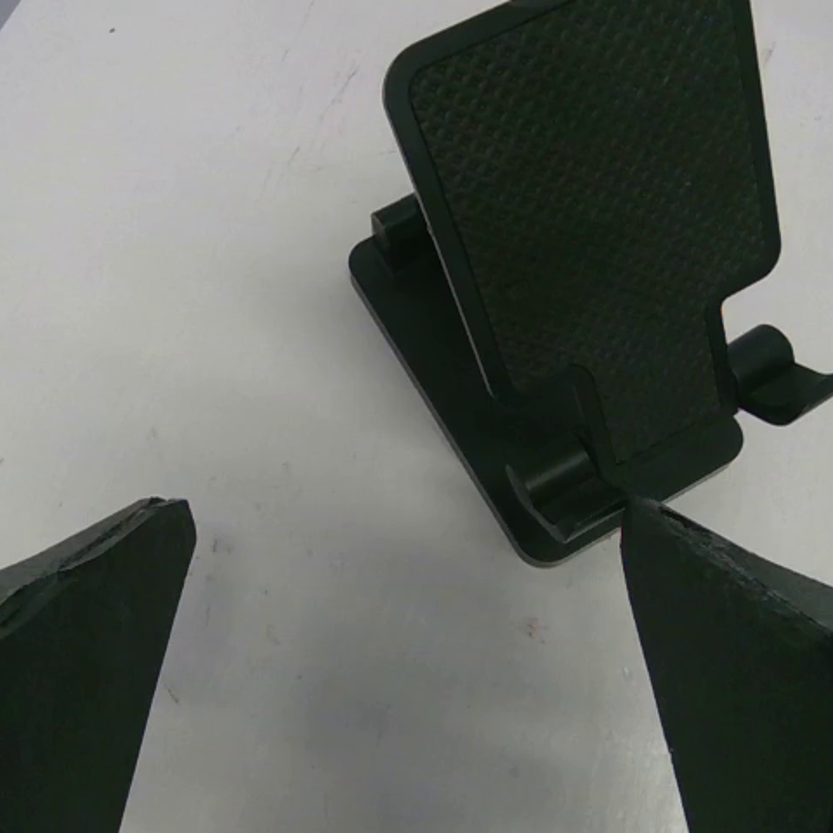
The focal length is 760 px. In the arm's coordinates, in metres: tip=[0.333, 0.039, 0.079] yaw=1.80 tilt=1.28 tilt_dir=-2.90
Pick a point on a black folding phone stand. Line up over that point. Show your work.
Black folding phone stand: at (547, 273)
Where the gripper would land: (420, 585)
Gap right in the image ≈ 0.030 m
Gap up in the image ≈ 0.043 m
Image right, in the arm's axes = (cos(yaw), sin(yaw)) = (cos(1.80), sin(1.80)) = (-0.227, 0.974)
Image up, in the arm's axes = (-sin(yaw), cos(yaw)) = (-0.974, -0.227)
Move = gap right × image right + gap up × image up = 0.030 × (-0.227, 0.974) + 0.043 × (-0.974, -0.227) = (-0.049, 0.019) m
New position = tip + move = (0.333, 0.039) + (-0.049, 0.019) = (0.284, 0.058) m
Distance to move = √((-0.049)² + 0.019²) = 0.053 m
Lined up already (within 0.02 m)? 0.053 ≥ 0.02, so no
